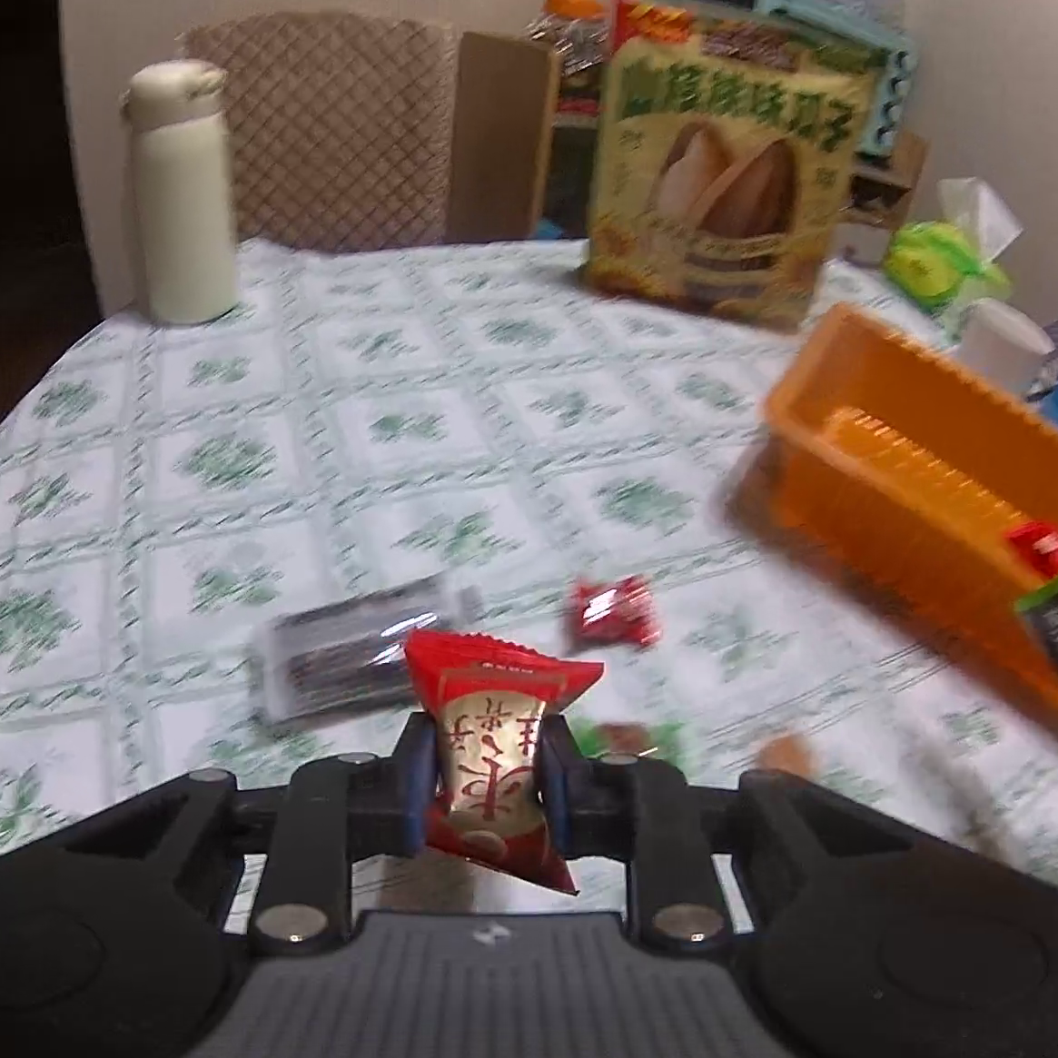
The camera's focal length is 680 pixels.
which is nearer, the orange tray or the red-wrapped snack at [490, 692]
the red-wrapped snack
Judging by the image, how wide do you think the small red candy at [607, 614] is?
1.0 in
For the log: distance between the orange tray at [904, 462] and the small red candy at [607, 614]?
11.1 in
